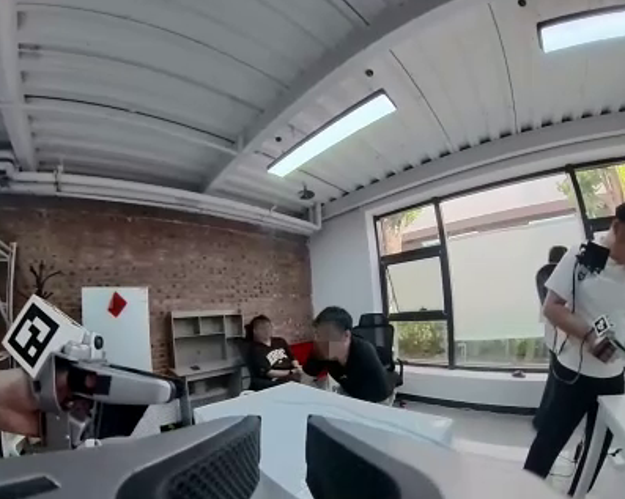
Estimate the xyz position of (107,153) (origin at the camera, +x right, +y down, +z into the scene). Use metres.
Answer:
(-2.057, -1.115, 1.959)

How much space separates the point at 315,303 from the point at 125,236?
2993 mm

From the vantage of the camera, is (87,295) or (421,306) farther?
(421,306)

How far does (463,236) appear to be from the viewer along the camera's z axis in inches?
114.58

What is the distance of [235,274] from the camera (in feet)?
10.18

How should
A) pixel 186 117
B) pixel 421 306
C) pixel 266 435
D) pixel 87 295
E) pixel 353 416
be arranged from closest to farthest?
pixel 266 435 < pixel 353 416 < pixel 87 295 < pixel 186 117 < pixel 421 306

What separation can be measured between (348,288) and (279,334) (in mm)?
1274

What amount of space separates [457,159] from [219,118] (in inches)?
102.61

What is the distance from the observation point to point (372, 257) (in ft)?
11.50

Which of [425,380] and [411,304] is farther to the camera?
[411,304]

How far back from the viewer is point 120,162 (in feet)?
7.04

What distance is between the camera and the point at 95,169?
2.09 metres

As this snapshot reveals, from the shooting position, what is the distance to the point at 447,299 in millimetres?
2868

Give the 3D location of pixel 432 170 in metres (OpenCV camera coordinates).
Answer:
(1.487, -1.018, 2.889)

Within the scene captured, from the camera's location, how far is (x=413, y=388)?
2.74m

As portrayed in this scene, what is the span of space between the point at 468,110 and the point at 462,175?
0.88m

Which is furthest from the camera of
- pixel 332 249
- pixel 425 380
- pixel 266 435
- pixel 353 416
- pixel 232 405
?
pixel 332 249

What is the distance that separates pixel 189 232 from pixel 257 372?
6.188ft

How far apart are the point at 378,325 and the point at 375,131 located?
7.449 feet

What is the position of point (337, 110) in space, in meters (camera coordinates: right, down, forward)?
(0.239, -1.255, 2.094)

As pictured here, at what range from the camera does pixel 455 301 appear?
2828 mm

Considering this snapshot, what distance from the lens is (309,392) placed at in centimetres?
53.7

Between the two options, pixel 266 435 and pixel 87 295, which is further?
pixel 87 295
